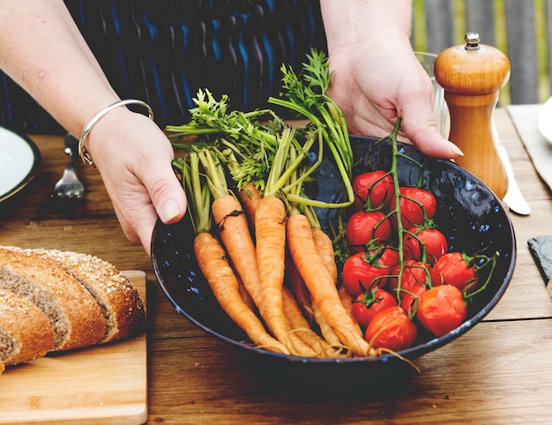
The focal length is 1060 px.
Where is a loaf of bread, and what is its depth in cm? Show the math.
Position in the image: (105, 291)
Edges: (56, 249), (140, 329)
Size in the image = √((140 − 56)² + (329 − 249)²) = 116 px
Actual size ≈ 9.5 cm
Depth = focal length × actual size / size in the image = 1060 × 9.5 / 116 = 86.8 cm
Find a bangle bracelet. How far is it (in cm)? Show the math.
Position in the image: (97, 118)
Edges: (78, 149), (135, 99)
Size in the image = √((135 − 78)² + (149 − 99)²) = 76 px
Actual size ≈ 6.8 cm
Depth = focal length × actual size / size in the image = 1060 × 6.8 / 76 = 94.8 cm
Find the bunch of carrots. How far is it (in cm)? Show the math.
Position in the image: (272, 214)
Edges: (282, 66), (295, 354)
Size in the image = √((295 − 282)² + (354 − 66)²) = 288 px
Actual size ≈ 24.0 cm
Depth = focal length × actual size / size in the image = 1060 × 24.0 / 288 = 88.3 cm
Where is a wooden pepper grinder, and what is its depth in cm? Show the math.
Position in the image: (475, 105)
Edges: (466, 34), (500, 198)
Size in the image = √((500 − 466)² + (198 − 34)²) = 167 px
Actual size ≈ 15.1 cm
Depth = focal length × actual size / size in the image = 1060 × 15.1 / 167 = 95.8 cm
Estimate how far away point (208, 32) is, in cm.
110.4
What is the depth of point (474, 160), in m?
0.982
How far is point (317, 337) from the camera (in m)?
0.804
